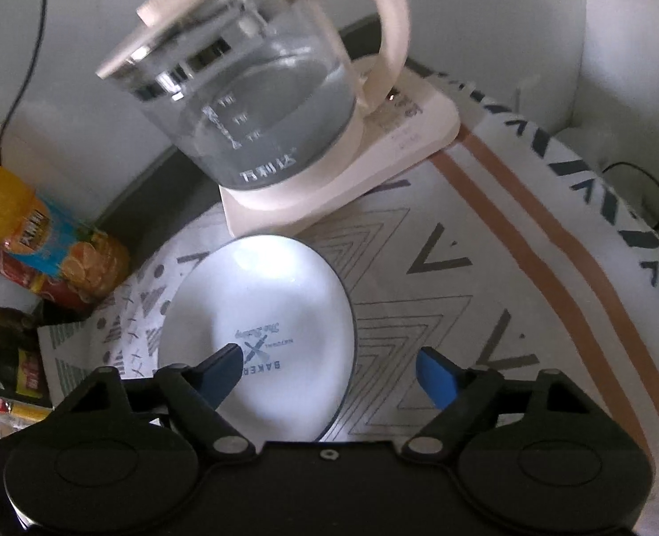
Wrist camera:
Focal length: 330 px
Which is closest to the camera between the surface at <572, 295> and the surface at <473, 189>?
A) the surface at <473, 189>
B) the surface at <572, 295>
B
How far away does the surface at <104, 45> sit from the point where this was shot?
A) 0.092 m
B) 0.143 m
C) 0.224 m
C
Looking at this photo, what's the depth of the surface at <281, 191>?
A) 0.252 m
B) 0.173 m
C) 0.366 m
A
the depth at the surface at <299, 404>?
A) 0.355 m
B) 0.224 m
B
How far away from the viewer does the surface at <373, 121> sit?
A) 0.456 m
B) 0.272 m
B
